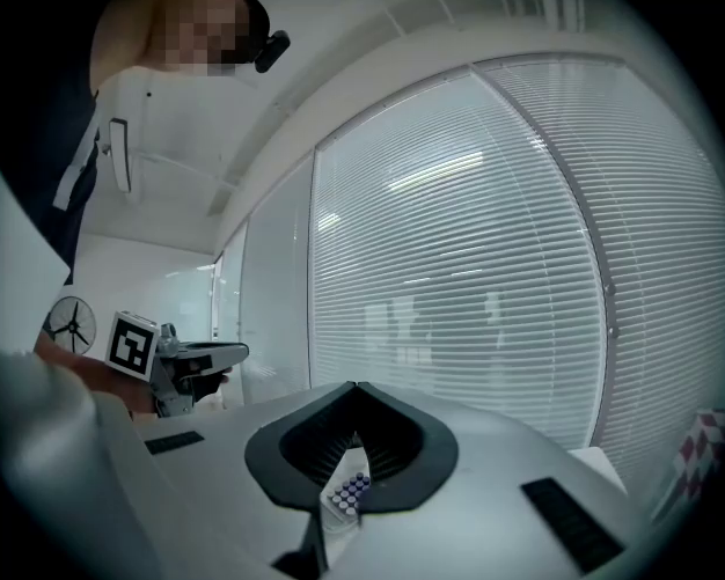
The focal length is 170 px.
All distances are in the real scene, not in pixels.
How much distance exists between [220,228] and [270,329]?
2.629m

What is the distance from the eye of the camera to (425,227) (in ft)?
1.721

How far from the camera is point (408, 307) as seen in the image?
53.5 cm

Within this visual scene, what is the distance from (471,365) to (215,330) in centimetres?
292.9

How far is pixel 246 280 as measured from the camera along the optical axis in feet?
4.445

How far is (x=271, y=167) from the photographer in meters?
1.345

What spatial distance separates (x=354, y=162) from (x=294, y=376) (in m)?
1.121

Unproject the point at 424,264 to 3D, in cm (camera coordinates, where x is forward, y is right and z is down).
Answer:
(51.8, 19.0, -7.9)

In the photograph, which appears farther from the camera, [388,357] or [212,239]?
[212,239]

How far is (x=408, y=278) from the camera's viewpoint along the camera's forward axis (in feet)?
1.787

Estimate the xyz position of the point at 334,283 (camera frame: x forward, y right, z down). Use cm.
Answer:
(72.8, -11.9, -2.9)

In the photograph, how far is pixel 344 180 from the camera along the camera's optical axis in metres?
0.764

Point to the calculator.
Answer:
(348, 490)

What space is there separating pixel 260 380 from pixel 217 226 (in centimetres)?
296.3

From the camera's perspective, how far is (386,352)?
560mm

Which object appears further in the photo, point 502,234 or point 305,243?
point 305,243

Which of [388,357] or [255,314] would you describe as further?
[255,314]

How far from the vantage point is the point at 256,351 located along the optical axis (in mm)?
1127
